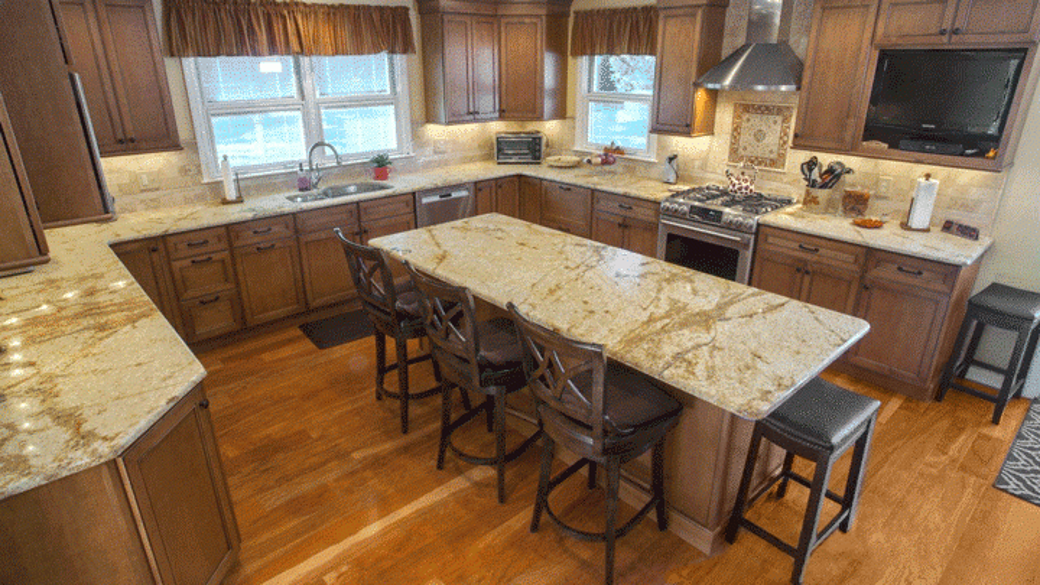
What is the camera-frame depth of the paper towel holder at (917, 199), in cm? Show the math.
Edges: (926, 172), (914, 231)
True size parallel to the image plane ≈ 37.7 cm
Size in the image = √((926 - 914)² + (231 - 172)²) = 60 px
Focal length ≈ 590 px
Distance = focal length · true size / size in the image = 590 · 37.7 / 60 = 370.7 cm
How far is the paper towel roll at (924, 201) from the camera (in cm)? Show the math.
Edges: (929, 173), (916, 230)
True size parallel to the image plane ≈ 36.1 cm
Size in the image = √((929 - 916)² + (230 - 173)²) = 58 px
Distance = focal length · true size / size in the image = 590 · 36.1 / 58 = 367.2 cm
